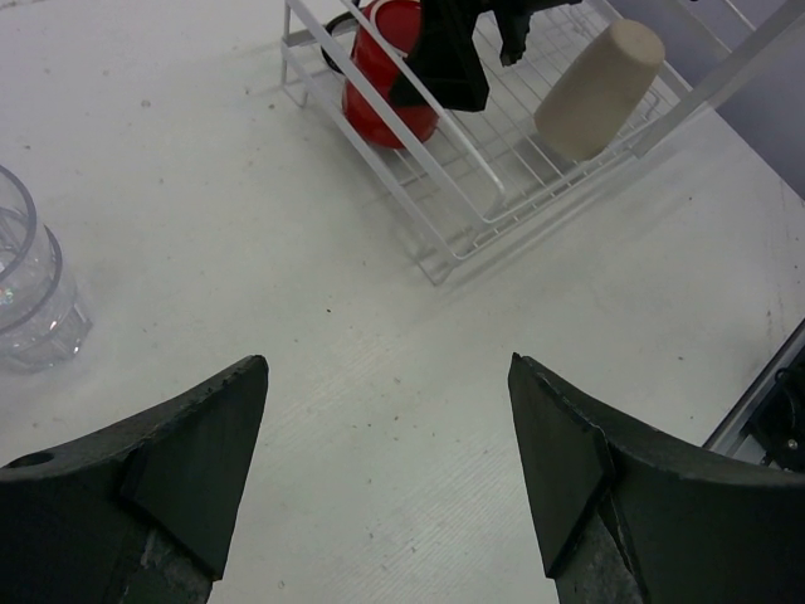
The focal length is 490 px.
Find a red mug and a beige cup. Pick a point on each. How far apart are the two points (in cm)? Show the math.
Red mug: pixel (367, 50), depth ≈ 36.4 cm
Beige cup: pixel (599, 91), depth ≈ 41.7 cm
Offset in the image plane ≈ 19.4 cm
Depth offset = 41.7 - 36.4 = 5.3 cm
Total distance = sqrt(offset in the image plane^2 + depth offset^2) = sqrt(19.4^2 + 5.3^2) = 20.1 cm
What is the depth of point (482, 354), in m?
0.420
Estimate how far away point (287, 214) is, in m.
0.421
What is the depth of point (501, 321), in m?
0.438
